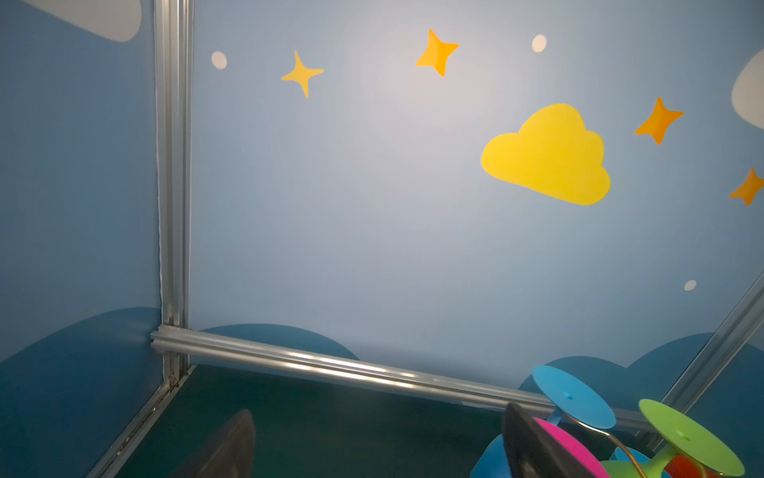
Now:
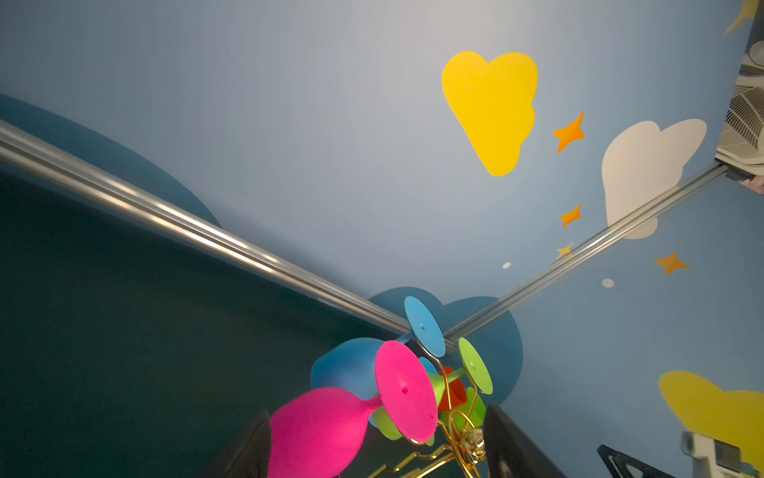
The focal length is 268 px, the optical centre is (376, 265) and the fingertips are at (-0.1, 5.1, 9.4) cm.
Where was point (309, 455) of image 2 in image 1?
out of view
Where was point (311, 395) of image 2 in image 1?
out of view
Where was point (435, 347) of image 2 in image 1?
[599, 419]
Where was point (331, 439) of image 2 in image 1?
out of view
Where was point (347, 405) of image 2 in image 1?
out of view
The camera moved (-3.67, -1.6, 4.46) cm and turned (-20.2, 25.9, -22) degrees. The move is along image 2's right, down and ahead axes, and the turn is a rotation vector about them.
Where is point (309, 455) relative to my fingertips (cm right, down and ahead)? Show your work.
Same point in image 1: out of view, so can't triangulate
Depth ≈ 23.2 cm
Right of the camera ≈ -5.8 cm
Down from the camera ≈ 15.2 cm
From the fingertips = (right, down, depth) − fingertips = (-5.8, 15.2, 23.2) − (-0.1, 5.1, 9.4) = (-5.7, 10.1, 13.8) cm
Between the fingers? no
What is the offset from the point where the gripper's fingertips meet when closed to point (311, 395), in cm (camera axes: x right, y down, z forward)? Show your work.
Same point in image 1: out of view, so can't triangulate
Depth ≈ 27.0 cm
Right of the camera ≈ -6.5 cm
Down from the camera ≈ 12.1 cm
From the fingertips = (right, down, depth) − fingertips = (-6.5, 12.1, 27.0) − (-0.1, 5.1, 9.4) = (-6.4, 7.0, 17.6) cm
Between the fingers? no
